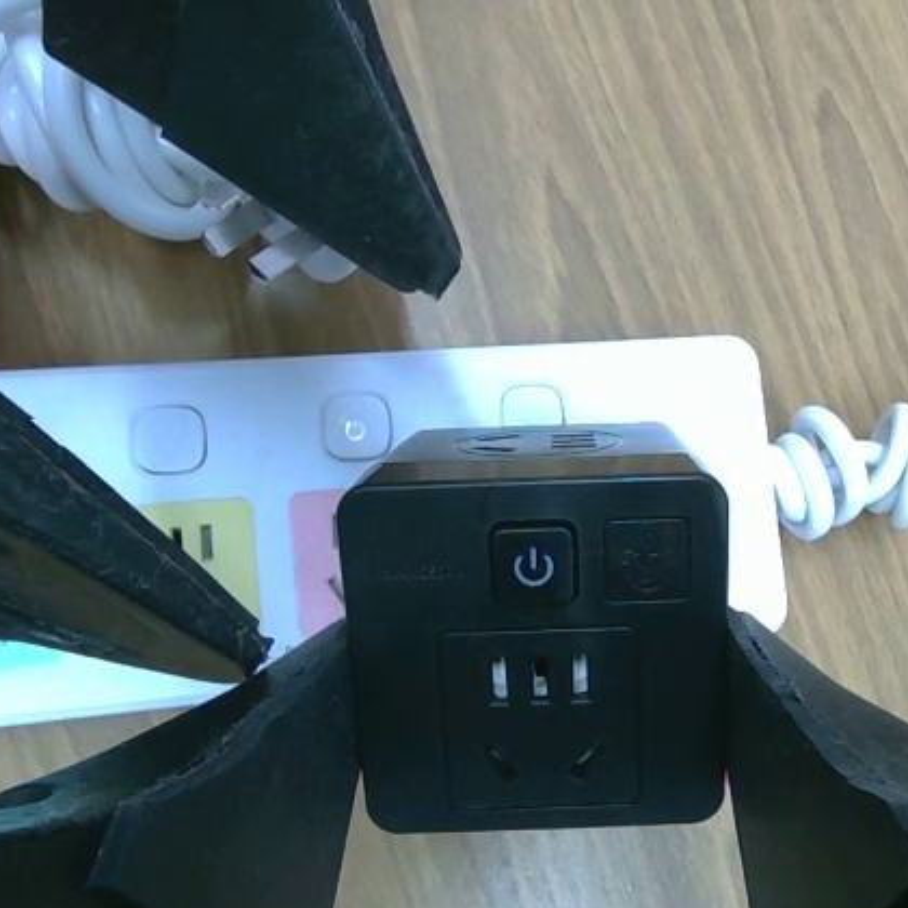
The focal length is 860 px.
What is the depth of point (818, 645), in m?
0.25
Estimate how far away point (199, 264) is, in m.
0.23
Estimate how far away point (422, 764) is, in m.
0.14
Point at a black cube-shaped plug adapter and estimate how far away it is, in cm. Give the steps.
Pixel: (535, 571)
Edges: (348, 634), (726, 621)
Apparent span = √((726 − 348)² + (634 − 621)²) = 378 px
Real span ≈ 5.7 cm
Depth = focal length × real span / apparent span = 860 × 5.7 / 378 = 13.0 cm
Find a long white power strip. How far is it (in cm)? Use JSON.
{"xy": [236, 452], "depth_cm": 19.6}
